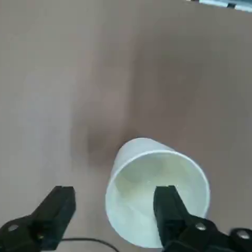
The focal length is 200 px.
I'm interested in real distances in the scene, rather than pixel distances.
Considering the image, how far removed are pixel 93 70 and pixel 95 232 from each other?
0.18m

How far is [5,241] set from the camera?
8.3cm

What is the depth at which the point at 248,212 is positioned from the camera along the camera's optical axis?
0.825ft

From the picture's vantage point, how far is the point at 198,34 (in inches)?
8.29

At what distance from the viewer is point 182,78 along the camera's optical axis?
0.712ft

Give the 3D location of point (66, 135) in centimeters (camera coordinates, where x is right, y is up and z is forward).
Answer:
(-6.3, -1.0, 21.6)

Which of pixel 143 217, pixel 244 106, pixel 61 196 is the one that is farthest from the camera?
pixel 244 106

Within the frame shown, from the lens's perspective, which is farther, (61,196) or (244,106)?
(244,106)

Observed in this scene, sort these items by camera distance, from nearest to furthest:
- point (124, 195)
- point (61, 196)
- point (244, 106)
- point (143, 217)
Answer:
point (61, 196) → point (143, 217) → point (124, 195) → point (244, 106)

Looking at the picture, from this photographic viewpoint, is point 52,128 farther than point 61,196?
Yes

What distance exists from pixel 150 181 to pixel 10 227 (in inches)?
6.06

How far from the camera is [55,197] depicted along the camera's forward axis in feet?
0.39

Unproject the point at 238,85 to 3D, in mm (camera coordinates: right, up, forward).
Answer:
(125, 45, 224)

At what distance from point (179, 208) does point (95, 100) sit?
5.50 inches

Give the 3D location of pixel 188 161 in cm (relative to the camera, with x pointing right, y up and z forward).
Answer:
(4.5, -2.6, 14.7)

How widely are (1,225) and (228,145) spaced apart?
274 millimetres

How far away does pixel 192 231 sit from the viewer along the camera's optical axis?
90 mm

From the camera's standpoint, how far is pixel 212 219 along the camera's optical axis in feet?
0.82

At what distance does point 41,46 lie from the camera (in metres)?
0.20

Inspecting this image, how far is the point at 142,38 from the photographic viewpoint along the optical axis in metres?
0.21

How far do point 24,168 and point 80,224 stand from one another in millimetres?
89

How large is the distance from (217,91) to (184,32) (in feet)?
0.24

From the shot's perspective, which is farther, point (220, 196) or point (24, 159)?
point (220, 196)
